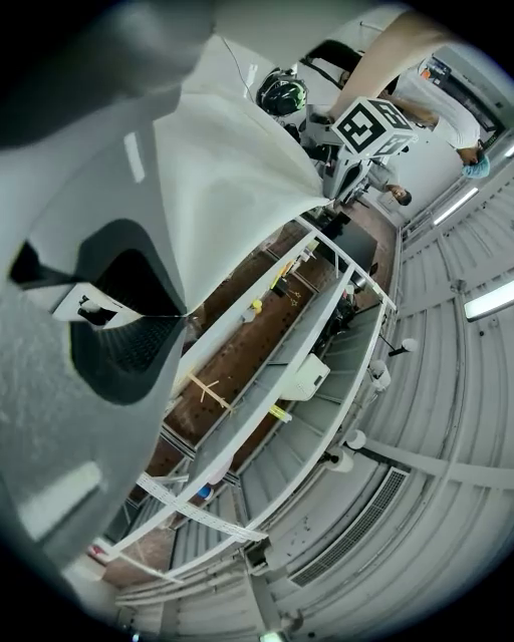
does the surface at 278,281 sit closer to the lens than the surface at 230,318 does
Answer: no
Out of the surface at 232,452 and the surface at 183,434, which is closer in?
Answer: the surface at 232,452
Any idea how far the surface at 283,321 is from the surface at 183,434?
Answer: 139.0 centimeters
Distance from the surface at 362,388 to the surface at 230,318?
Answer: 169.0 centimeters
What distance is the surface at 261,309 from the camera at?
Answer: 149.7 centimeters
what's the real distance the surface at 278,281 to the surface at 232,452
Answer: 105.7 centimeters
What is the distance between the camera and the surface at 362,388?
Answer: 143.9 centimeters
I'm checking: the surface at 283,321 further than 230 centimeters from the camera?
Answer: no
